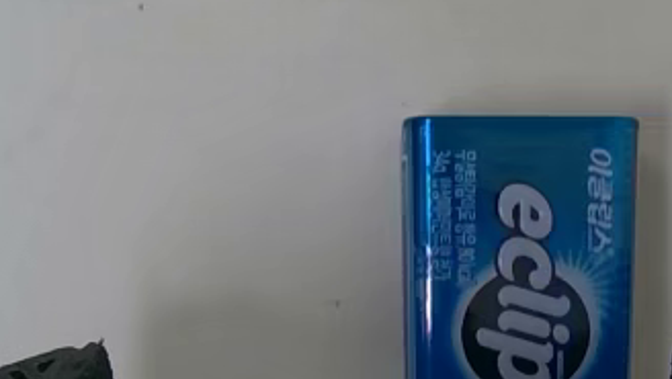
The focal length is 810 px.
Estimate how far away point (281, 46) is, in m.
0.143
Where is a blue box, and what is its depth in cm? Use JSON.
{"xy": [517, 201], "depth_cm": 13.2}
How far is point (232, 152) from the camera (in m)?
0.145
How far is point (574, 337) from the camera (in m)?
0.136
